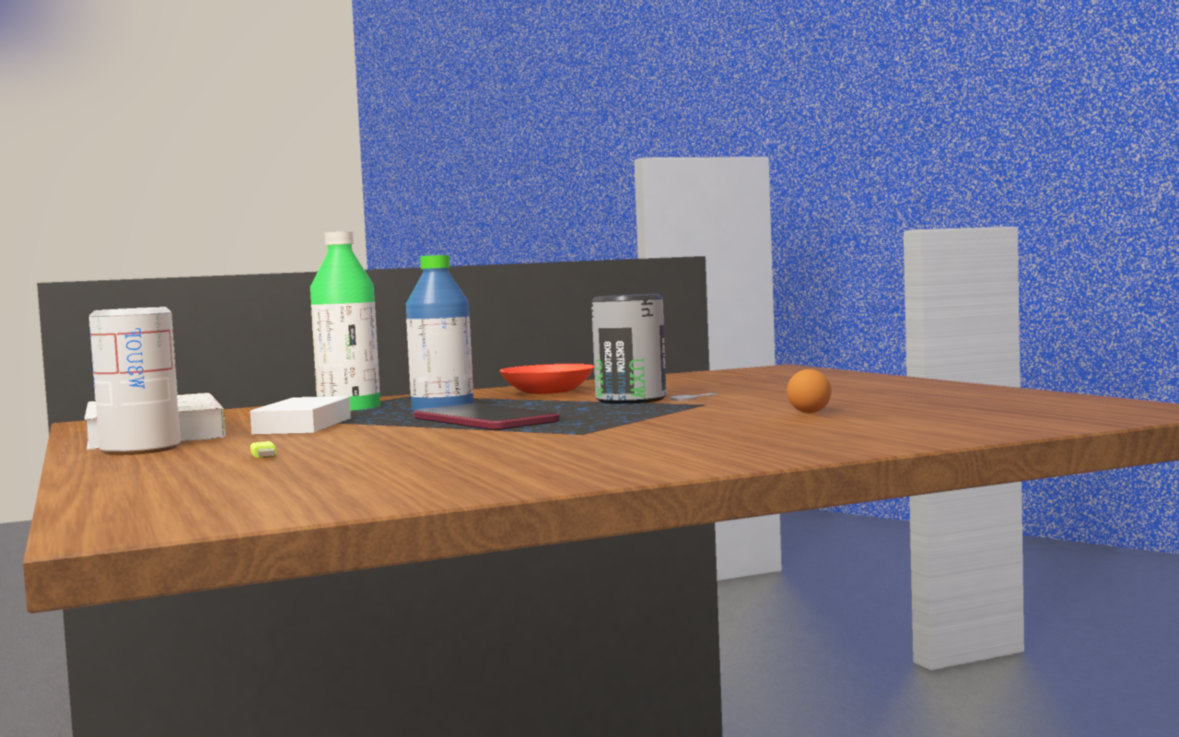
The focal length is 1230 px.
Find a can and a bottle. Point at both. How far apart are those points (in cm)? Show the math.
Can: at (629, 348), depth ≈ 124.8 cm
Bottle: at (438, 338), depth ≈ 125.6 cm
Difference across the image ≈ 19.5 cm
Depth difference = 125.6 - 124.8 = 0.8 cm
Distance = √(difference across the image² + depth difference²) = √(19.5² + 0.8²) = 19.5 cm
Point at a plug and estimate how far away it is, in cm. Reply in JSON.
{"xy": [263, 450], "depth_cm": 97.5}
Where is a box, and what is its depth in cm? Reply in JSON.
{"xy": [300, 415], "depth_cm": 112.6}
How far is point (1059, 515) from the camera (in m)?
4.044
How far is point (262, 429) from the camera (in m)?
1.131
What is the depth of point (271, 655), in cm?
166.5
